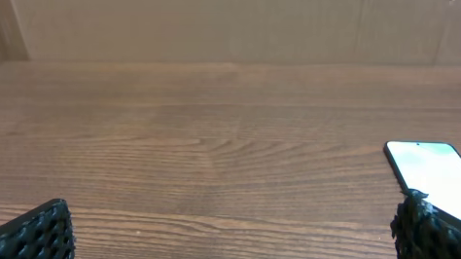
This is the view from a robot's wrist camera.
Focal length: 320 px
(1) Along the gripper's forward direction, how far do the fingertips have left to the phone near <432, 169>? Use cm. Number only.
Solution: 19.3
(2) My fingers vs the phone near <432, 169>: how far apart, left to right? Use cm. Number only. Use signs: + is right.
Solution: +21.7
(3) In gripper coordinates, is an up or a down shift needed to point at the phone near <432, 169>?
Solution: down
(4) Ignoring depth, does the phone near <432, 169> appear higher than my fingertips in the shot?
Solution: yes
